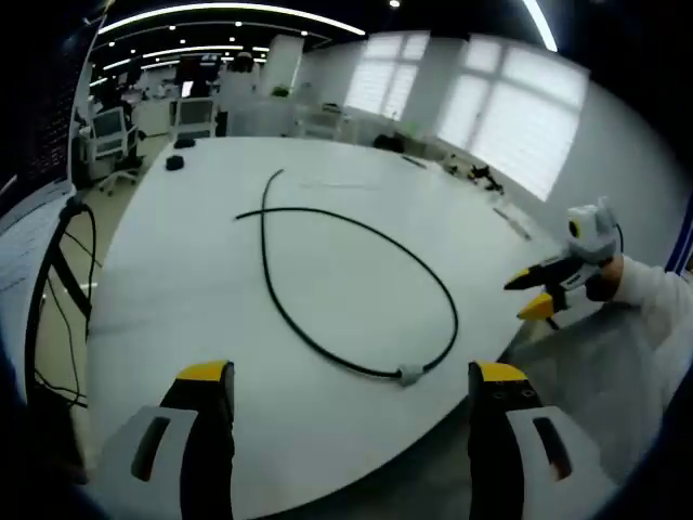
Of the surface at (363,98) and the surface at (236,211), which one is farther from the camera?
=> The surface at (363,98) is more distant.
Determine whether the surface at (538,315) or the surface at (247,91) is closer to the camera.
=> It's the surface at (538,315).
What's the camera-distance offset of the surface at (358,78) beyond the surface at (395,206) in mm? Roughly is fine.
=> 2592 millimetres behind.
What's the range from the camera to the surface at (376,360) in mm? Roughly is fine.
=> 255 millimetres, roughly.
